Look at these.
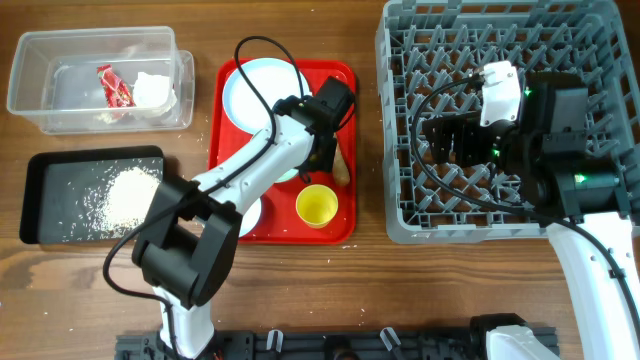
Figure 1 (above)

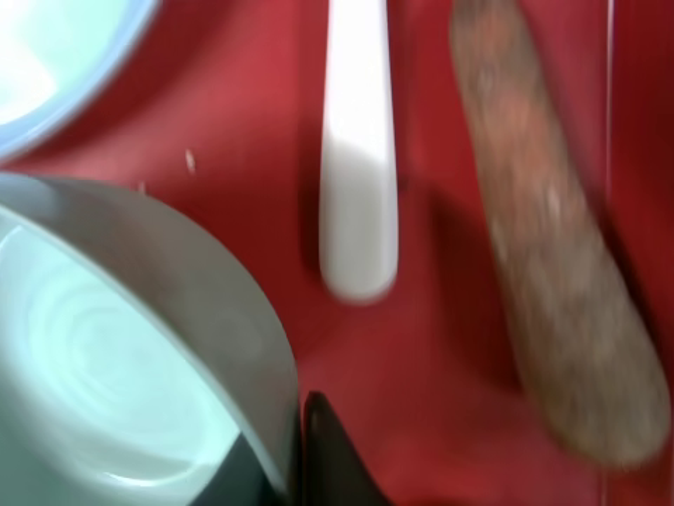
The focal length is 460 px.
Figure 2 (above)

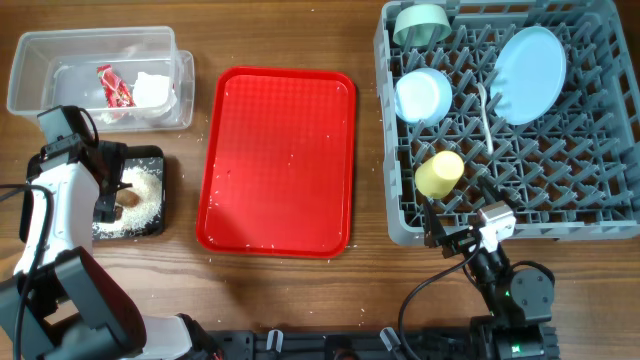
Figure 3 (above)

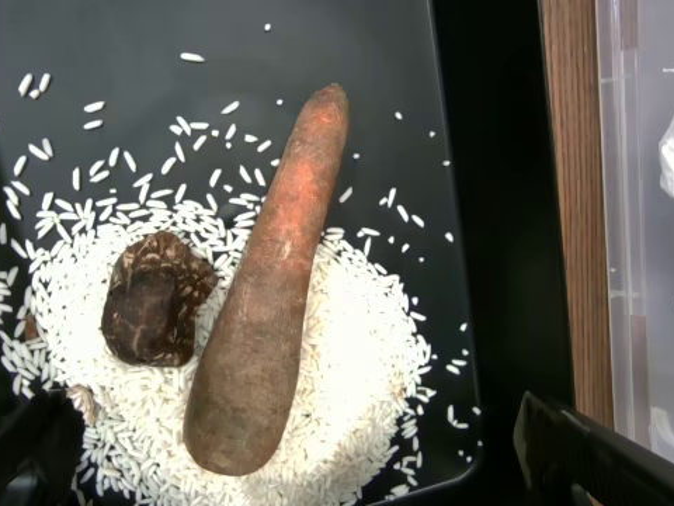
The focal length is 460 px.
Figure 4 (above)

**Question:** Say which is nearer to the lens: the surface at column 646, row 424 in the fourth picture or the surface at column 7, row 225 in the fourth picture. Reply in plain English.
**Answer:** Between the surface at column 646, row 424 in the fourth picture and the surface at column 7, row 225 in the fourth picture, the lens is nearest to the surface at column 7, row 225 in the fourth picture.

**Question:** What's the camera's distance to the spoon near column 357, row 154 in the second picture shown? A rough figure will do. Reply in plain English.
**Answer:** The camera sees the spoon near column 357, row 154 in the second picture shown at a depth of 12 cm.

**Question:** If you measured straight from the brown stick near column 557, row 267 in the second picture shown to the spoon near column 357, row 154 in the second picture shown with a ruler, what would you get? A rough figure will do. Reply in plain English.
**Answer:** Straight-line distance, the brown stick near column 557, row 267 in the second picture shown to the spoon near column 357, row 154 in the second picture shown: 6 cm.

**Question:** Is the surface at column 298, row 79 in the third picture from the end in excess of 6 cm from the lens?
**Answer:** Yep.

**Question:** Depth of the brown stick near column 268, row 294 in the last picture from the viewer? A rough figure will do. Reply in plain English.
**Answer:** Relative to the camera, the brown stick near column 268, row 294 in the last picture sits at a depth of 12 cm.

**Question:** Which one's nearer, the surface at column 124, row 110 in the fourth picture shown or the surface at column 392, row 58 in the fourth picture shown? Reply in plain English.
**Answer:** Out of the surface at column 124, row 110 in the fourth picture shown and the surface at column 392, row 58 in the fourth picture shown, closest to the camera is the surface at column 124, row 110 in the fourth picture shown.

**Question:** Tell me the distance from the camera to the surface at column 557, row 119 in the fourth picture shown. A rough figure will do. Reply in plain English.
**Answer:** The camera sees the surface at column 557, row 119 in the fourth picture shown at a depth of 18 cm.

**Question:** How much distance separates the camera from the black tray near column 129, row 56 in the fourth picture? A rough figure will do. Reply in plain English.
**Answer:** In camera coordinates, the black tray near column 129, row 56 in the fourth picture has a depth of 14 cm.

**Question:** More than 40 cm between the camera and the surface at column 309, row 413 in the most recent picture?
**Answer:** Nope.

